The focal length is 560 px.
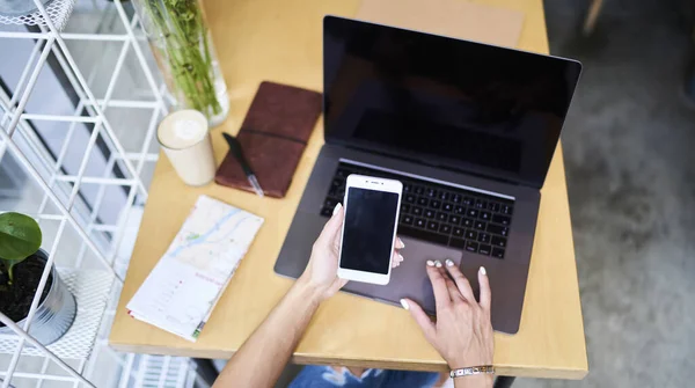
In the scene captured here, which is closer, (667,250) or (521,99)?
(521,99)

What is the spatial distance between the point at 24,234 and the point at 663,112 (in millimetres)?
1916

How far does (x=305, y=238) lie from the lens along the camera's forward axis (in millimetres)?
901

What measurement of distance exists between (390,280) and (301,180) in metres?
0.23

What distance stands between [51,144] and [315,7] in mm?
581

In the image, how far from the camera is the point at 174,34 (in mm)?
865

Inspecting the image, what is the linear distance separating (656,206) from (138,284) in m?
1.53

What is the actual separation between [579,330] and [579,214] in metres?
0.96

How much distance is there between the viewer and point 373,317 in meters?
0.84

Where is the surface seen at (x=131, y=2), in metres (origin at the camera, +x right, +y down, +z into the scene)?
(-0.36, -0.32, 0.94)

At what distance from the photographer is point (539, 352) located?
2.66 feet

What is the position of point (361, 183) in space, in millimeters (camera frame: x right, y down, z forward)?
(21, -15, 825)

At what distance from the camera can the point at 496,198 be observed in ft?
3.04

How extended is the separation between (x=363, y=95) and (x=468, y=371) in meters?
0.45

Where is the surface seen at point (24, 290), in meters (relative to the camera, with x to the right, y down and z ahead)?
(-0.41, 0.12, 0.71)

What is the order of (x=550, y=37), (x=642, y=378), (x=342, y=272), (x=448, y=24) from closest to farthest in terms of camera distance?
(x=342, y=272), (x=448, y=24), (x=642, y=378), (x=550, y=37)

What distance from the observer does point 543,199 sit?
0.94 metres

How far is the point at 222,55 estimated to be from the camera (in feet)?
3.61

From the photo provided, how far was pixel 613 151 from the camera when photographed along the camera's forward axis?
1811 millimetres

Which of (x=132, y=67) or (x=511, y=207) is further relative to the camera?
(x=132, y=67)

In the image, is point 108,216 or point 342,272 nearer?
point 342,272

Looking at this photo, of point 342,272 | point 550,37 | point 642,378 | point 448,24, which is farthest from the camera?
point 550,37

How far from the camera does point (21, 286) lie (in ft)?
2.31
